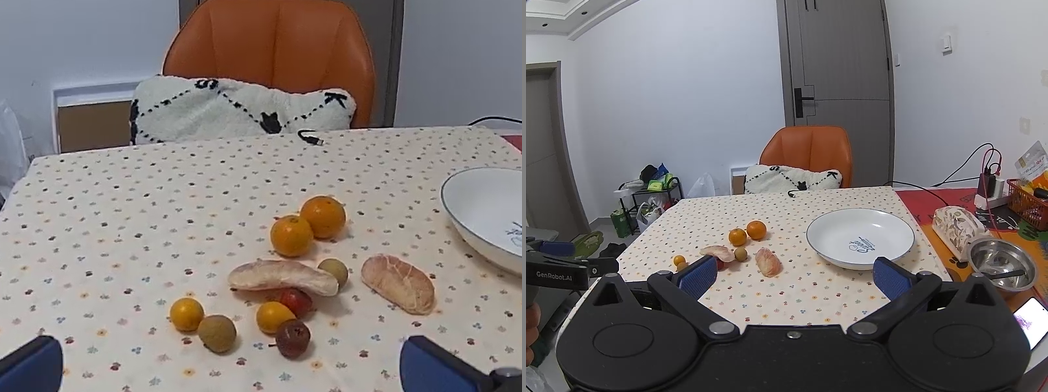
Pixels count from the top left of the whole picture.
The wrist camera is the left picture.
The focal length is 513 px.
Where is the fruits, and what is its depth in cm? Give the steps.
Pixel: (289, 282)
Edge pixels: (229, 274), (335, 279)
Size in the image = √((335 - 229)² + (279 - 274)²) = 106 px
Actual size ≈ 8.8 cm
Depth = focal length · actual size / size in the image = 513 · 8.8 / 106 = 42.6 cm
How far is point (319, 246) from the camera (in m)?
0.488
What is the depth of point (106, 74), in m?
1.843
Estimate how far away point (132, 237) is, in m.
0.504
